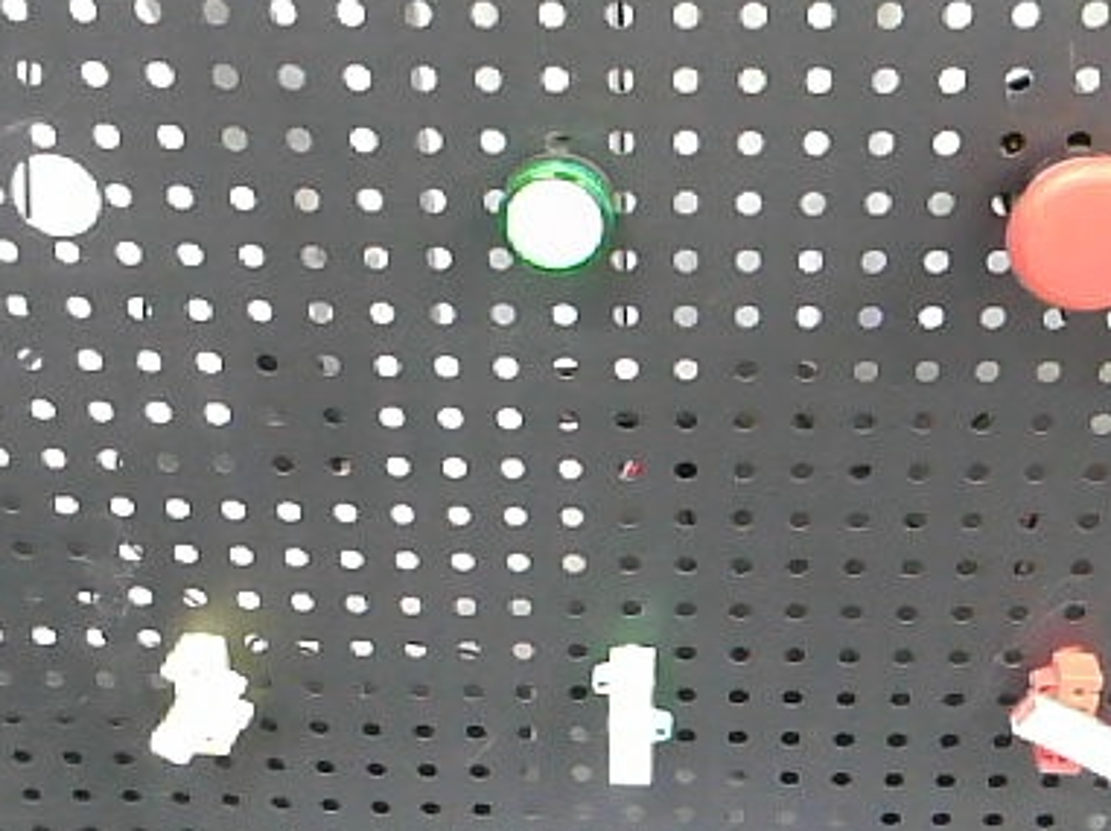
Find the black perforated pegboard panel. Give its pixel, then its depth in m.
(491, 333), 0.375 m
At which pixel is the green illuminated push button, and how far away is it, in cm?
(558, 214), 34.6 cm
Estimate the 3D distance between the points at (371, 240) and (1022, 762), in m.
0.250
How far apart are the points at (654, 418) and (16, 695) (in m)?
0.222
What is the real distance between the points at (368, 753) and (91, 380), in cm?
14.4
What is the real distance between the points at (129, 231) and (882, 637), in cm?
23.4
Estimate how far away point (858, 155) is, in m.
0.350
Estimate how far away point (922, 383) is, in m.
0.377
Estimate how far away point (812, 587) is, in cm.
40.7
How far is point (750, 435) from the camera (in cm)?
38.7
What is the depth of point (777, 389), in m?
0.379
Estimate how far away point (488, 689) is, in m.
0.428
